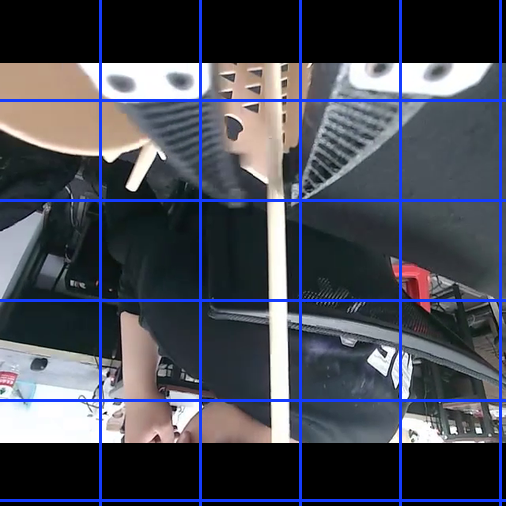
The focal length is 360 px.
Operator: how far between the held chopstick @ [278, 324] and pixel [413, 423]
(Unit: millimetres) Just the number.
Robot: 2365
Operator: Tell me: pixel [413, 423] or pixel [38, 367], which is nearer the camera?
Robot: pixel [38, 367]
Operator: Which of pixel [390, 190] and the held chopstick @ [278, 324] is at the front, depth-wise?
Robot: held chopstick @ [278, 324]
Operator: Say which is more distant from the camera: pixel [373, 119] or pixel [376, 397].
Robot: pixel [376, 397]
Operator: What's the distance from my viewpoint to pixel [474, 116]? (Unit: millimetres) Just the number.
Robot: 300
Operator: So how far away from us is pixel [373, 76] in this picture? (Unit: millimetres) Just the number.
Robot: 71
